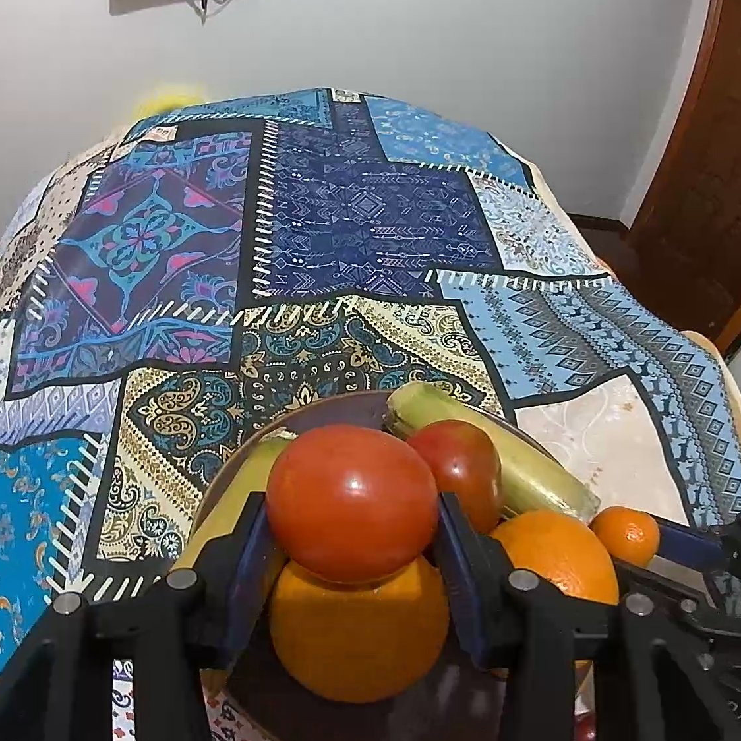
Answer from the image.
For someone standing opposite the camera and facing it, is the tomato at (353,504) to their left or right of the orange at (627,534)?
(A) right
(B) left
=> A
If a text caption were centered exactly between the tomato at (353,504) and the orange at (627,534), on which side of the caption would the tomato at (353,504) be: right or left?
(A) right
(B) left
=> B
